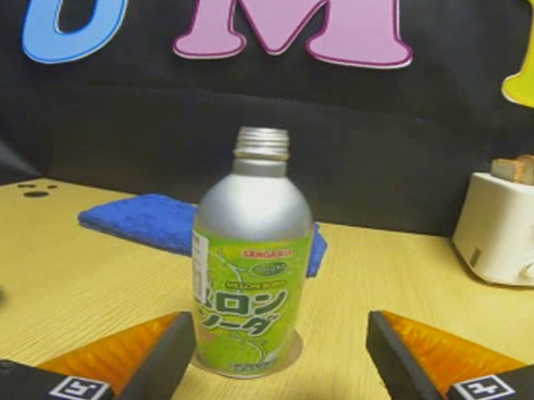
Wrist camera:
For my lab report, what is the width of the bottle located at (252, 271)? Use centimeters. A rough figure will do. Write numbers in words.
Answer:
Six centimetres.
